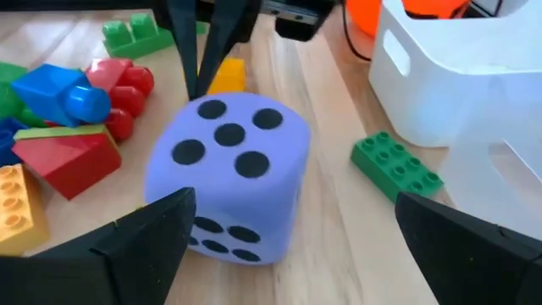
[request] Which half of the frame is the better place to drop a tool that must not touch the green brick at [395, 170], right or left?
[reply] left
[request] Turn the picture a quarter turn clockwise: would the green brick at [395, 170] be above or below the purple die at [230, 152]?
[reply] below
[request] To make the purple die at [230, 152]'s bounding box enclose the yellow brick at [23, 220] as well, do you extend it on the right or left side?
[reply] left
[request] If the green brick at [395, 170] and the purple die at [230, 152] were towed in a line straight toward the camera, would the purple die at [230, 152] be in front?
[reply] yes
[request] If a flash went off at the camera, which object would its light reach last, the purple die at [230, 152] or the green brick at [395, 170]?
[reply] the green brick
